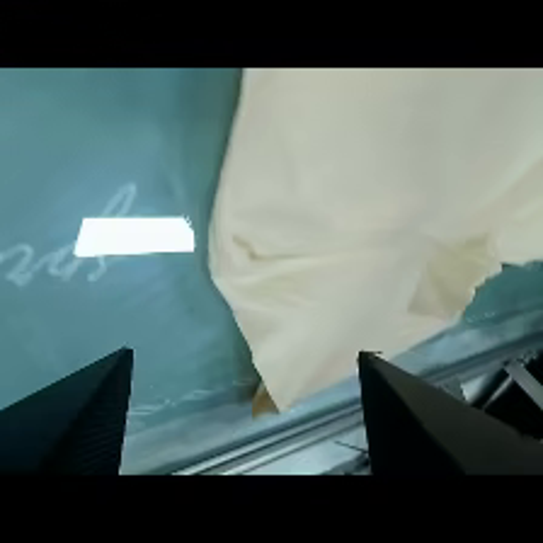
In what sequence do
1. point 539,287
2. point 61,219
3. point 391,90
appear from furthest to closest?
point 539,287 → point 391,90 → point 61,219

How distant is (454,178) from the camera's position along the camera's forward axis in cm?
36.4

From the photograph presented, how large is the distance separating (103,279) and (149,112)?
0.08m

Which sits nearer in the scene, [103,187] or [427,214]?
[103,187]

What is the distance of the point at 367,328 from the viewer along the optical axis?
0.42m

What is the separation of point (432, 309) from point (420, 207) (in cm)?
13.5

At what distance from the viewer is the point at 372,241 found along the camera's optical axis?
35.2cm

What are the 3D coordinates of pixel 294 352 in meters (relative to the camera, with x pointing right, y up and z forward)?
(0.027, -0.046, 0.376)

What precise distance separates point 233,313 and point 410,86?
0.478ft

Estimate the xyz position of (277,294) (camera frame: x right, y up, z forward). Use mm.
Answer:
(14, -8, 328)

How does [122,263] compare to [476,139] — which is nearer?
[122,263]

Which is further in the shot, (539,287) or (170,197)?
(539,287)

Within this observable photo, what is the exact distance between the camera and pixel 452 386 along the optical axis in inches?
23.36

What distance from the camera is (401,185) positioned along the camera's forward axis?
13.10 inches

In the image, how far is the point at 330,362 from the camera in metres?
0.42

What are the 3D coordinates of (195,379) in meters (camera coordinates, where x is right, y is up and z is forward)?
(-0.033, -0.057, 0.336)

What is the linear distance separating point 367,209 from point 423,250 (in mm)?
91

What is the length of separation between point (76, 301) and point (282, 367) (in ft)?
0.55

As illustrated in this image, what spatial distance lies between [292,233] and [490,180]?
174 mm

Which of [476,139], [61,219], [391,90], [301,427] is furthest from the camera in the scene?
[301,427]

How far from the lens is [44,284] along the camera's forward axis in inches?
9.23

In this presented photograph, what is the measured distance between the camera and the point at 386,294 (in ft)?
1.34

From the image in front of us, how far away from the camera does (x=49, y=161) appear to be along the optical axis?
7.99 inches
